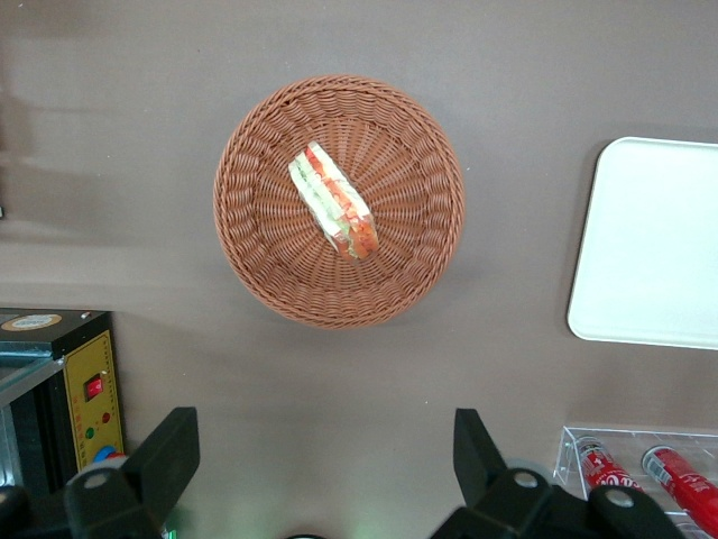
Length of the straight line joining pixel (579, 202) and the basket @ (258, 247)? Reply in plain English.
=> They're about 414 millimetres apart.
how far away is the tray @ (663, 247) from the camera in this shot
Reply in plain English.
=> Somewhere near 565 millimetres.
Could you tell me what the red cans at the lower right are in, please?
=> A clear container
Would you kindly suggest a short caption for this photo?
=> A robot's view of a grey tabletop
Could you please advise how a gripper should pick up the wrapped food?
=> Grip it gently across its narrow width so the soft filling isn't squashed.
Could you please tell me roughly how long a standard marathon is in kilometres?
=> About 42 kilometres
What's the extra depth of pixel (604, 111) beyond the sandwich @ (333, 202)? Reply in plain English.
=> I'd say 80 millimetres.
